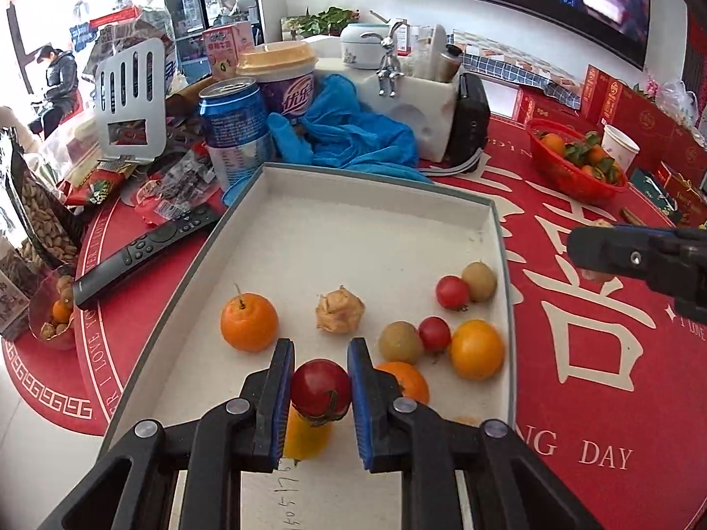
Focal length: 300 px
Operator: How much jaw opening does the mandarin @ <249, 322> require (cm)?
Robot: 3.6 centimetres
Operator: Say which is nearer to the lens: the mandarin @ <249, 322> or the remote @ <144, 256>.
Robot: the mandarin
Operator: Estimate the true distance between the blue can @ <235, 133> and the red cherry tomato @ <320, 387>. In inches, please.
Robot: 8.8 inches
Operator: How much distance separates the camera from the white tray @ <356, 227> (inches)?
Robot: 9.9 inches
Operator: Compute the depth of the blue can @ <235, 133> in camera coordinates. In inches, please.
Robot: 9.3 inches
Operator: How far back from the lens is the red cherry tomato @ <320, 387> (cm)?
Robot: 10.2 centimetres
